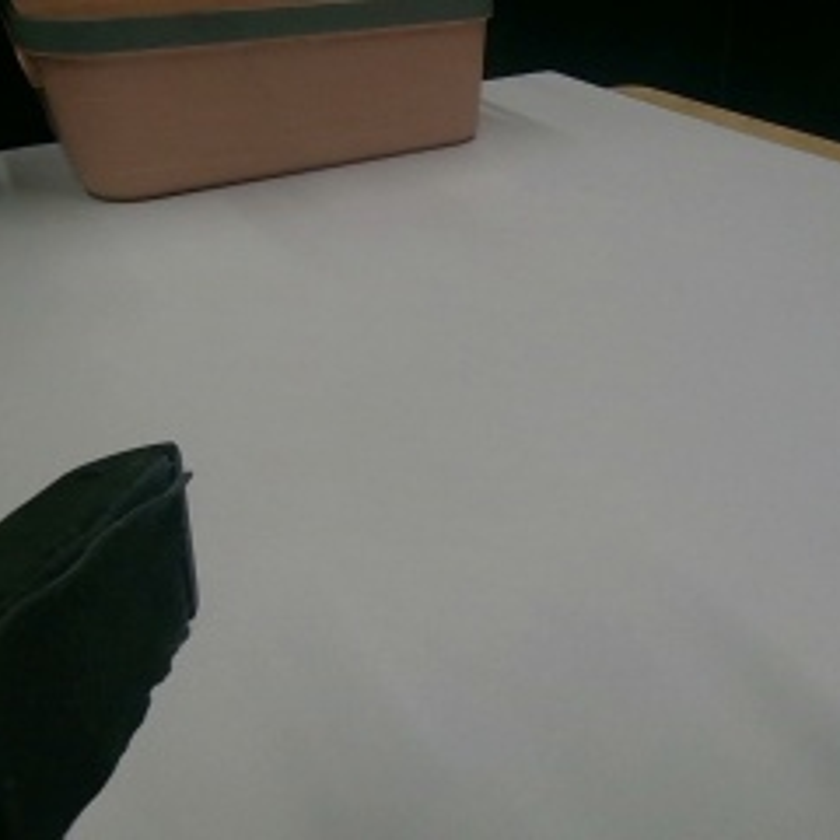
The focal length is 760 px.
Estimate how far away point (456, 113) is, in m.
0.478
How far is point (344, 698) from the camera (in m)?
0.162
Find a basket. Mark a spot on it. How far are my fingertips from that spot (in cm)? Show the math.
Where the fingertips would meet: pixel (545, 464), depth: about 11.2 cm
Basket: pixel (274, 85), depth: about 41.1 cm
Forward = object depth - fingertip depth = 41.1 - 11.2 = 29.9 cm
Right of the fingertips: about -12.3 cm
Down from the fingertips: about -18.8 cm
Total distance = sqrt(forward^2 + right^2 + down^2) = sqrt(29.9^2 + (-12.3)^2 + (-18.8)^2) = 37.4 cm
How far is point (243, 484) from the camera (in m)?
0.217
